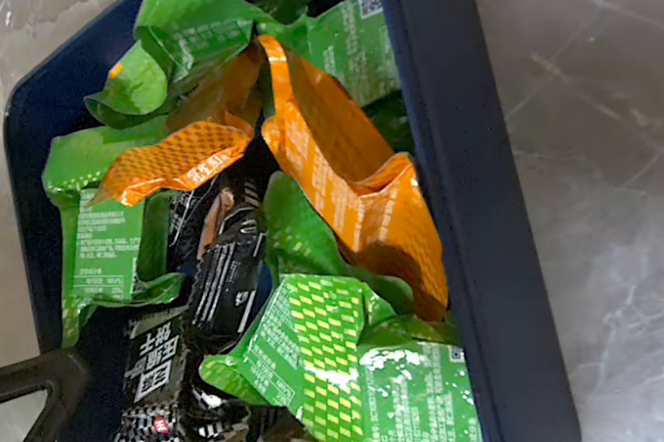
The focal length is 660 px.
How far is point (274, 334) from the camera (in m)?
0.21
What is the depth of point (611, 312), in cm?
19.7
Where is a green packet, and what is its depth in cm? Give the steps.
Location: (109, 233)
Edge pixels: (62, 238), (167, 225)
Span in pixels = sqrt((167 - 62)^2 + (238 - 225)^2) = 106 px
True span ≈ 4.4 cm
Depth = focal length * true span / span in pixels = 660 * 4.4 / 106 = 27.4 cm
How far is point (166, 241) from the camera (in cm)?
26.4
